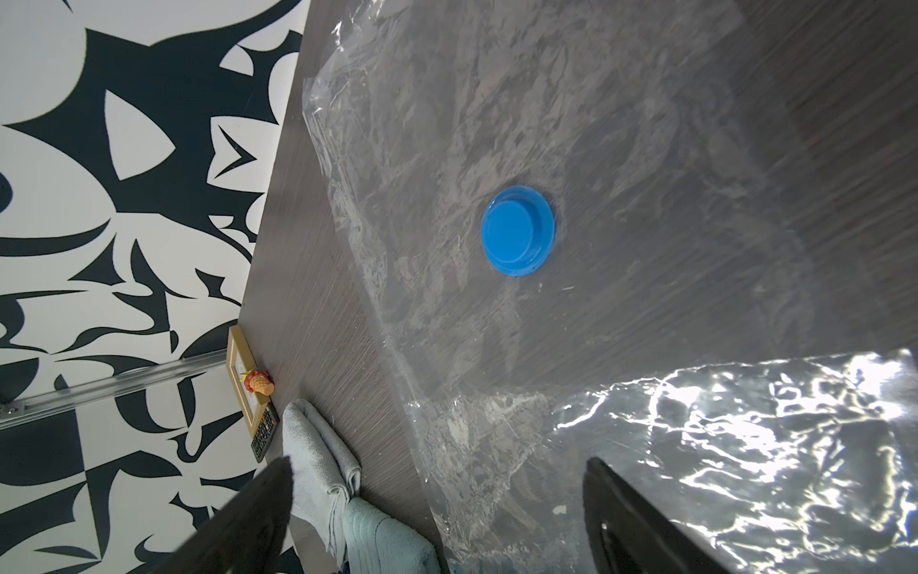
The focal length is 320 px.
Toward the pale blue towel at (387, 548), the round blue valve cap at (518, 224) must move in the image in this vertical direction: down.
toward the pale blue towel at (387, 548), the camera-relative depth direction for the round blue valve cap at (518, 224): farther
